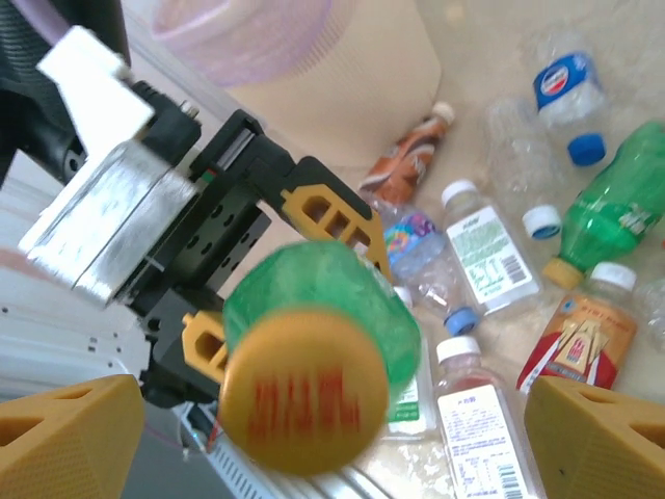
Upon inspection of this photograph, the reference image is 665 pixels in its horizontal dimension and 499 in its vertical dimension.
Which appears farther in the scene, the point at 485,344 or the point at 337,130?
the point at 337,130

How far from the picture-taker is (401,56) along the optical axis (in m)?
0.497

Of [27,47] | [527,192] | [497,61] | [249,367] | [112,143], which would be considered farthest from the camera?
[497,61]

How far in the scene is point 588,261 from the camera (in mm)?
350

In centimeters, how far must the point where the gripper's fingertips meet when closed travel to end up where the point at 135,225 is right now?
6.8

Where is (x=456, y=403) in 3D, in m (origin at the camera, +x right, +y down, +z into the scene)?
(0.113, 0.139, 0.362)

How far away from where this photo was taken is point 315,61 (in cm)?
42.3

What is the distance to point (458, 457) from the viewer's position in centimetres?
34.5

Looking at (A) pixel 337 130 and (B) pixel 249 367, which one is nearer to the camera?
(B) pixel 249 367

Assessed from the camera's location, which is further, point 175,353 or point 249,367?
point 175,353

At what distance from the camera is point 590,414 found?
7.2 centimetres

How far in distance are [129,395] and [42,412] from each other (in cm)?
1.9

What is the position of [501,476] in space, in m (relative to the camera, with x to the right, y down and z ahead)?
(0.135, 0.181, 0.320)

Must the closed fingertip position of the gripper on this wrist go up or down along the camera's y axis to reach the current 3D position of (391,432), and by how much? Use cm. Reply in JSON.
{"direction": "down", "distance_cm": 14.6}

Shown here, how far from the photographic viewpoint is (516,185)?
1.330 ft

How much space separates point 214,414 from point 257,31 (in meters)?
0.504

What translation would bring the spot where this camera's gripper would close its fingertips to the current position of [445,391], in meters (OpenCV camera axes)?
(0.106, 0.100, 0.285)

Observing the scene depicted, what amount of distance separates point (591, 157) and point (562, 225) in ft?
0.269

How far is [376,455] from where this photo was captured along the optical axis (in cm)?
42.8

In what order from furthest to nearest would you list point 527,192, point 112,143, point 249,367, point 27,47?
point 527,192 → point 27,47 → point 112,143 → point 249,367

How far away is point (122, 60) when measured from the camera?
0.112 m

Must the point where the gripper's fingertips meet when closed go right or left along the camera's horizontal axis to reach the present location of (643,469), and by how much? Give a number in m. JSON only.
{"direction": "right", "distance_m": 0.046}

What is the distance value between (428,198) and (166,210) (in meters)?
0.448

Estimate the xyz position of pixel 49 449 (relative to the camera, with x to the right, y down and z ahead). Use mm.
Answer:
(-46, 33, 66)

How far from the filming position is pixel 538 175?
0.398 m

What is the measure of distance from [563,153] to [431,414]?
30.5 cm

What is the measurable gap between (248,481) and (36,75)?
1.659 feet
